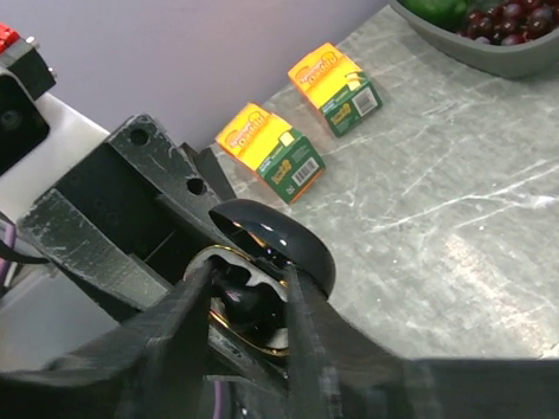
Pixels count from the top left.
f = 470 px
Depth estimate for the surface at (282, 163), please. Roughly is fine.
~56 cm
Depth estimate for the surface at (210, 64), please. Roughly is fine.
~69 cm
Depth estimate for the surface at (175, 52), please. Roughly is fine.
~66 cm
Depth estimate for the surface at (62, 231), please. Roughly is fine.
~18 cm
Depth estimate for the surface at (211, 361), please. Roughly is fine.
~17 cm
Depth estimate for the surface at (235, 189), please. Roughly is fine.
~67 cm
